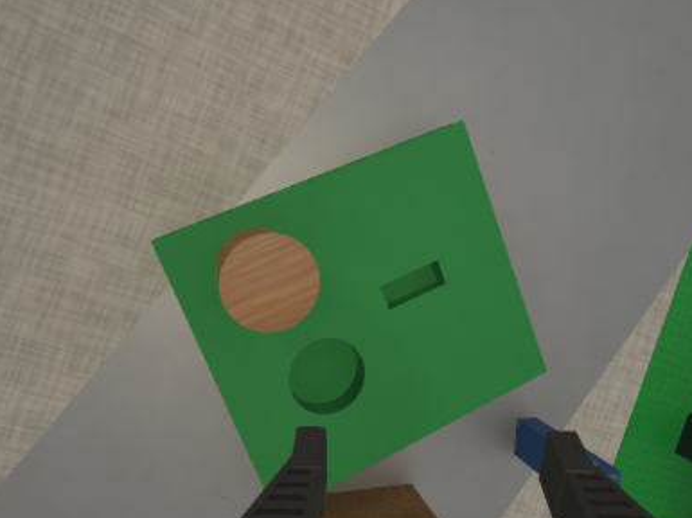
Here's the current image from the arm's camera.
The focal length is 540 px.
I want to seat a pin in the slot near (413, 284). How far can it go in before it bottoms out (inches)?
0.5 inches
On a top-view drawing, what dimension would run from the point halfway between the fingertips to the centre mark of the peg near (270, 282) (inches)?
2.2 inches
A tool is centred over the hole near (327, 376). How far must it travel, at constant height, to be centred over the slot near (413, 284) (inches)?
2.6 inches
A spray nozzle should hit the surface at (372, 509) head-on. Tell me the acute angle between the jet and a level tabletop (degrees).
0°
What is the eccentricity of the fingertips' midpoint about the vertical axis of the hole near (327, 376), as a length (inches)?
0.7 inches
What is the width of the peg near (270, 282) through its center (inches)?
1.6 inches
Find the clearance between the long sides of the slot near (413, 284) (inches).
0.6 inches
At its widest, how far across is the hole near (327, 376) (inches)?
1.6 inches
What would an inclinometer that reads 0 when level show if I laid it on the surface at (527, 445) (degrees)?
90°
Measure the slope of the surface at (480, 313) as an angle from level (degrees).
0°
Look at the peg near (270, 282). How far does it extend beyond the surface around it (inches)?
2.3 inches
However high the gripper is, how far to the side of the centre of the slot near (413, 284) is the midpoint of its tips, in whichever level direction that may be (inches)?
2.1 inches
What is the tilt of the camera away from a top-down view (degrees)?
15°
